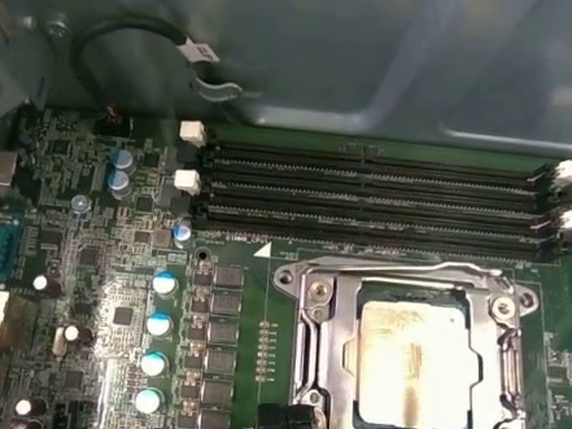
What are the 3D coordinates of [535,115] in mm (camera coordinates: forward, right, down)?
(200, 93, -37)

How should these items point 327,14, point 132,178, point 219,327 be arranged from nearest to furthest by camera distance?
1. point 327,14
2. point 219,327
3. point 132,178

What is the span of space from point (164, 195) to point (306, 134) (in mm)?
63

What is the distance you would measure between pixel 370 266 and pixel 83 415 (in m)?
0.12

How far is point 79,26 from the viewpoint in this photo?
160 millimetres

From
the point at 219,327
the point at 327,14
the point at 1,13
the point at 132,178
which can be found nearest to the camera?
the point at 1,13

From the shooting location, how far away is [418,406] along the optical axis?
179mm

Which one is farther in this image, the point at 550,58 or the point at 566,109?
the point at 566,109

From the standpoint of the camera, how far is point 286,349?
188 millimetres

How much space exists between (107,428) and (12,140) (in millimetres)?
118

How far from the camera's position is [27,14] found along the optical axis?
0.15 metres

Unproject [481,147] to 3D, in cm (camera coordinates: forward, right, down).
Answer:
(22.1, 8.1, -2.8)

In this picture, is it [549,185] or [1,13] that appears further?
[549,185]

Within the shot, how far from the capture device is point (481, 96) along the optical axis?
190 millimetres

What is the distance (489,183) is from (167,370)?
147 millimetres

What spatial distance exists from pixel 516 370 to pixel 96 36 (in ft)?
0.61

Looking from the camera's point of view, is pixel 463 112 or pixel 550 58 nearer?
pixel 550 58

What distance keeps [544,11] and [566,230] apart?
0.285 ft

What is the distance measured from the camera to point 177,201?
181 millimetres

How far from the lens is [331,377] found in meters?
0.18

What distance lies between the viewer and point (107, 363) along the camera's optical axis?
17.9cm

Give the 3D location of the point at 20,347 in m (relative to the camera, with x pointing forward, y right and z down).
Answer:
(0.176, -0.095, 0.048)

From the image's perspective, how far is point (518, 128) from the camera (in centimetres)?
21.0
